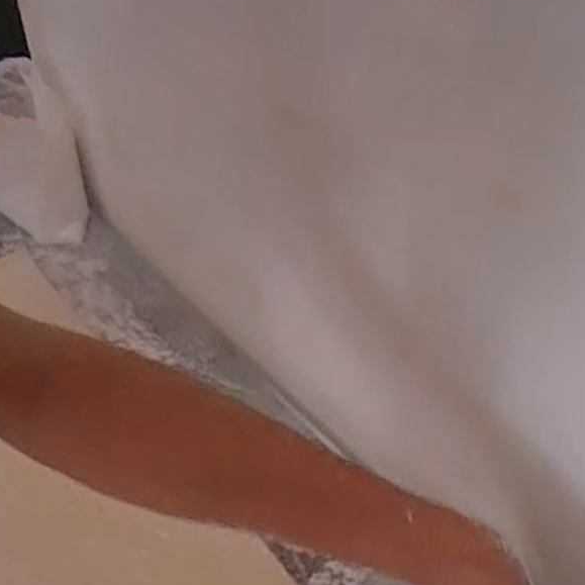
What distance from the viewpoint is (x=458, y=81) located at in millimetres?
279

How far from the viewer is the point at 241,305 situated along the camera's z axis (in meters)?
0.637

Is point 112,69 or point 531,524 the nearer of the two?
point 531,524

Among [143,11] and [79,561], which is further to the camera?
[143,11]

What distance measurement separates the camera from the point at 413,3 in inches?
9.61

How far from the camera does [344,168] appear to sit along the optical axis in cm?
42.1

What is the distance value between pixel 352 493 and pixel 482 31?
0.236 m

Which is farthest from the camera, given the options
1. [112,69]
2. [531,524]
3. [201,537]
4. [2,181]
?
[2,181]

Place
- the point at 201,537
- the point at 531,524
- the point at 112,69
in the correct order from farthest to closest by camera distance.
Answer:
the point at 112,69, the point at 201,537, the point at 531,524

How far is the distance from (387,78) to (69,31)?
49.1 cm

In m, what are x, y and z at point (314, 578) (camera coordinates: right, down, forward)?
(0.016, 0.202, 0.517)

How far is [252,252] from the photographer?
0.585 metres

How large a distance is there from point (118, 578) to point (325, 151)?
31.7 cm

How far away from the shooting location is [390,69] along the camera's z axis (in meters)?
0.315

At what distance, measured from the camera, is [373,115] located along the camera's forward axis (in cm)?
36.6

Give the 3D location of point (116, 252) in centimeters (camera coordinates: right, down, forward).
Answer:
(-19.5, -4.5, 79.4)

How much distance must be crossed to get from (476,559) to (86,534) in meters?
0.286

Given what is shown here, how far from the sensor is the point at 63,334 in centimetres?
38.3

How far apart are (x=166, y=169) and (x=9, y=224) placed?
10.25 inches

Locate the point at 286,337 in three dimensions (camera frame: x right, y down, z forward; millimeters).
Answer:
(-5, 37, 593)

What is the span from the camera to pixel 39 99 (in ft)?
2.595

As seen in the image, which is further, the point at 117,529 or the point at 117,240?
the point at 117,240

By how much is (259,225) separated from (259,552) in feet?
0.781
